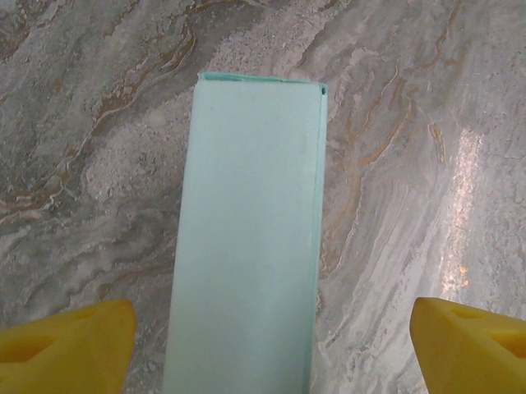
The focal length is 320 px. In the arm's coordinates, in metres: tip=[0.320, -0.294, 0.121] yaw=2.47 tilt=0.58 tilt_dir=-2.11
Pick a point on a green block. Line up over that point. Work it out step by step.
Green block: at (243, 309)
Where the gripper would land: (271, 318)
Error right in the picture ≈ -0.007 m
Error up in the picture ≈ 0.003 m
Picture right, in the arm's axes = (cos(yaw), sin(yaw)) = (cos(2.47), sin(2.47)) = (-0.783, 0.622)
Picture up, in the arm's axes = (-sin(yaw), cos(yaw)) = (-0.622, -0.783)
Move = error right × picture right + error up × picture up = -0.007 × (-0.783, 0.622) + 0.003 × (-0.622, -0.783) = (0.004, -0.007) m
Goal = tip + move = (0.320, -0.294) + (0.004, -0.007) = (0.324, -0.301) m
Length of the move = √(0.004² + (-0.007)²) = 0.008 m
Lined up to begin with (within 0.02 m)? 0.008 < 0.02, so yes
